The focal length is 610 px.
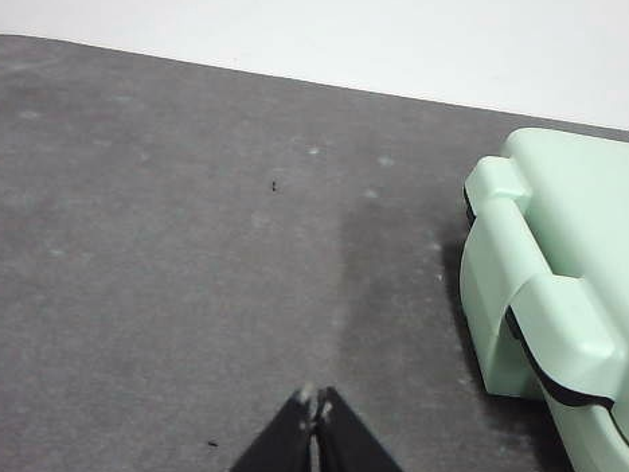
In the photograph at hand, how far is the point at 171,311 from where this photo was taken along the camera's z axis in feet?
1.033

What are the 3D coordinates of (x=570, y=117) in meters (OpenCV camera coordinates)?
(0.301, -0.139, 0.728)

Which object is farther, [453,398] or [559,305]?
[453,398]

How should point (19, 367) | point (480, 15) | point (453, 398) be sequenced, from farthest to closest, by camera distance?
1. point (480, 15)
2. point (453, 398)
3. point (19, 367)

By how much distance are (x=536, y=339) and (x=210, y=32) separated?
0.554 meters

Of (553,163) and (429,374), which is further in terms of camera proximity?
(553,163)

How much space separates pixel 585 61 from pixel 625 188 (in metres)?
0.426

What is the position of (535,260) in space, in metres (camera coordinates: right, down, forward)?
(0.099, 0.011, 0.273)

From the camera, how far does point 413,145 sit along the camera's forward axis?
56.6 cm

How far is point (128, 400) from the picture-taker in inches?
10.22

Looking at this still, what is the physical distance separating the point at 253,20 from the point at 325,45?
8.3 centimetres

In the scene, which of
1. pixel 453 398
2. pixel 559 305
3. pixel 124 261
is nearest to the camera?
pixel 559 305

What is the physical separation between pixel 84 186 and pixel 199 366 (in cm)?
18.9

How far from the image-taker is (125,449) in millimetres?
238

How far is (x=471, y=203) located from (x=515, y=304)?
0.328 feet

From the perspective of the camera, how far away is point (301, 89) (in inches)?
26.07

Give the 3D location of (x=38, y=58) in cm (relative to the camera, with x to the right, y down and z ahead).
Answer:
(-27.9, -17.9, 63.0)

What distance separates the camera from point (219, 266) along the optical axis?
1.165ft

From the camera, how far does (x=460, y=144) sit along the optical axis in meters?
0.586

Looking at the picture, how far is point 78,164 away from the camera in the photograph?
0.438 metres

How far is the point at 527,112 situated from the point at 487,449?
550mm

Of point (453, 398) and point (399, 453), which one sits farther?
point (453, 398)

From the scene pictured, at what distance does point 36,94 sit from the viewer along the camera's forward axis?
21.24 inches
